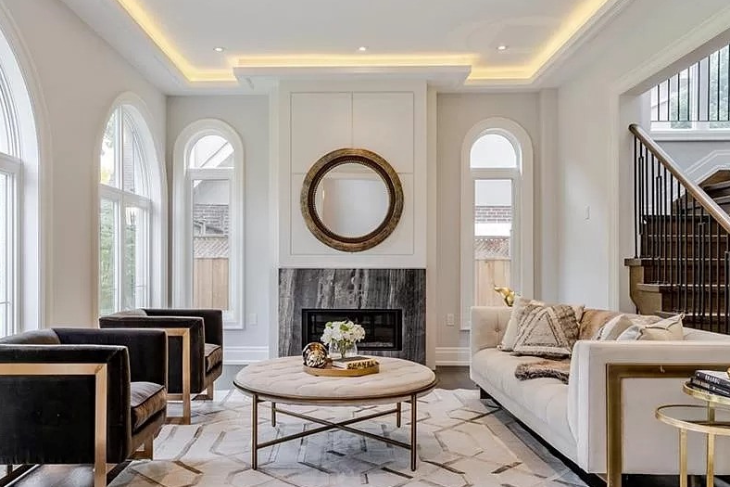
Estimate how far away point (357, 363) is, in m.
3.449
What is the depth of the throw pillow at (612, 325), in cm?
343.9
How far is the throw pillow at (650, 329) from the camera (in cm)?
293.2
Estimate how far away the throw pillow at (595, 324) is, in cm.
410.9
